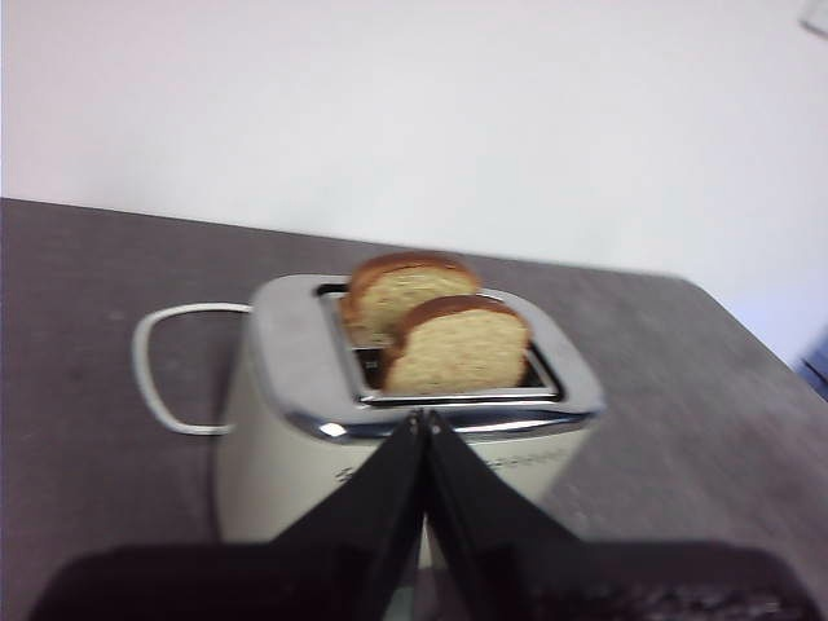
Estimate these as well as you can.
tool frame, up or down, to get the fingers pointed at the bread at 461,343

down

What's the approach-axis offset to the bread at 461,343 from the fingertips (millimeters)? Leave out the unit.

230

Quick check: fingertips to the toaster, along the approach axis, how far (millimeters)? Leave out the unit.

173

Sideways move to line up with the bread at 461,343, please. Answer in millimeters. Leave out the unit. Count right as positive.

24

